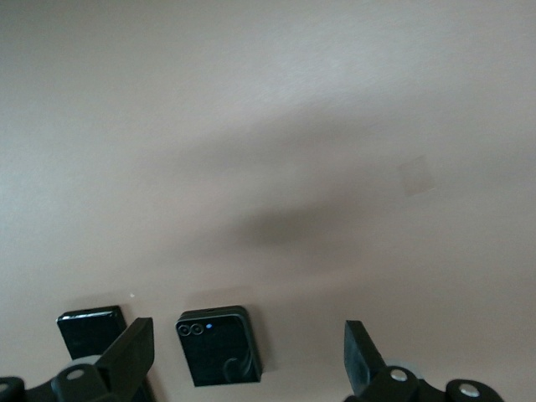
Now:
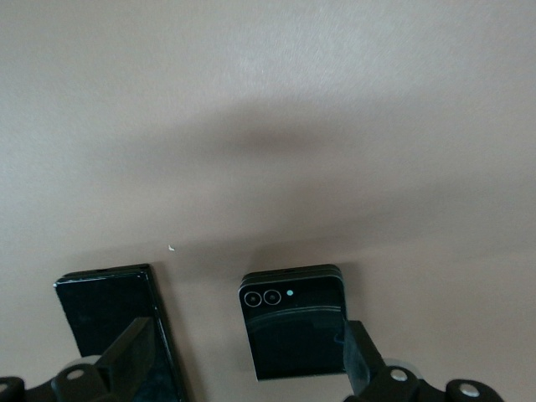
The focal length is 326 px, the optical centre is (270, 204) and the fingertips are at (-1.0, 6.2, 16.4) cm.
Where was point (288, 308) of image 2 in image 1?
[207, 336]
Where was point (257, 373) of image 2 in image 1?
[194, 381]
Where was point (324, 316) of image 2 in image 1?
[232, 343]
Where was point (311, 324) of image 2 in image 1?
[223, 348]
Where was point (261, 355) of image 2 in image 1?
[193, 369]
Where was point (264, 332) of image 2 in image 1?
[194, 352]
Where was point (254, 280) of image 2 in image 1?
[185, 317]
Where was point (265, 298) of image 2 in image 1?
[193, 330]
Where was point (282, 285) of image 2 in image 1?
[203, 321]
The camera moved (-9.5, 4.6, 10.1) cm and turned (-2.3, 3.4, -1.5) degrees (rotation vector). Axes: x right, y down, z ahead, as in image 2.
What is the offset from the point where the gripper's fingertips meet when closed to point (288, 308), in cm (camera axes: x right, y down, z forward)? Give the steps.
In image 1: (207, 336)
Lens distortion: small
With the camera's turn undone = (207, 336) rotated by (2.3, -3.4, 1.5) degrees = (185, 321)
Shift in x = 185 − 288 = -103 px
Pixels from centre = 185 − 270 = -85 px
Depth = (focal length × move right − pixels from centre × move ahead) ÷ shift = (326 × (-9.5) − (-85) × 10.1) ÷ (-103) = (-3097 − (-858.5)) ÷ (-103) = -2238.5 ÷ (-103) = 21.7 cm
Right of the camera = (x − centre x) × depth ÷ focal length = (288 − 270) × 21.7 ÷ 326 = 1.2 cm
Down from the camera = (y − centre y) × depth ÷ focal length = (308 − 204) × 21.7 ÷ 326 = 6.9 cm
From the fingertips = (right, down, depth) − fingertips = (1.2, 6.9, 21.7) − (-1.0, 6.2, 16.4) = (2.2, 0.7, 5.3) cm
Between the fingers? no
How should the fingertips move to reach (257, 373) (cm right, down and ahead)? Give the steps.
In image 1: (194, 381)
Lens distortion: small
With the camera's turn undone = (194, 381) rotated by (2.3, -3.4, 1.5) degrees = (171, 365)
Shift in x = 171 − 257 = -86 px
Pixels from centre = 171 − 270 = -99 px
Depth = (focal length × move right − pixels from centre × move ahead) ÷ shift = (326 × (-9.5) − (-99) × 10.1) ÷ (-86) = (-3097 − (-999.9)) ÷ (-86) = -2097.1 ÷ (-86) = 24.4 cm
Right of the camera = (x − centre x) × depth ÷ focal length = (257 − 270) × 24.4 ÷ 326 = -1.0 cm
Down from the camera = (y − centre y) × depth ÷ focal length = (373 − 204) × 24.4 ÷ 326 = 12.6 cm
From the fingertips = (right, down, depth) − fingertips = (-1.0, 12.6, 24.4) − (-1.0, 6.2, 16.4) = (0.0, 6.4, 8.0) cm
Between the fingers? no
